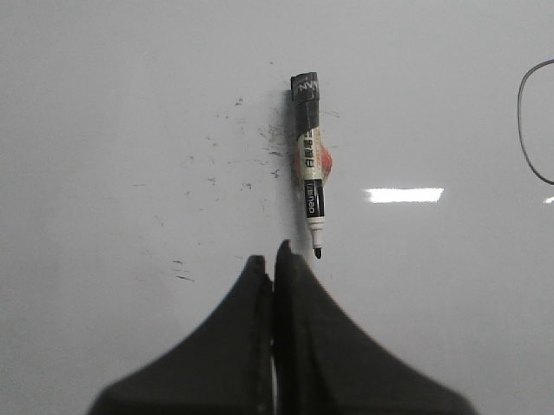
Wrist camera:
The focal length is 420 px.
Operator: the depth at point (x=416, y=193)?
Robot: Approx. 342 mm.
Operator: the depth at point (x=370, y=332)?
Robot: Approx. 330 mm.
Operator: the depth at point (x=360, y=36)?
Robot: Approx. 348 mm.
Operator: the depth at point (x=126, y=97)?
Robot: Approx. 339 mm.
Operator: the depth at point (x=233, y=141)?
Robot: Approx. 340 mm.
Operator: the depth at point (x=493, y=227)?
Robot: Approx. 341 mm.
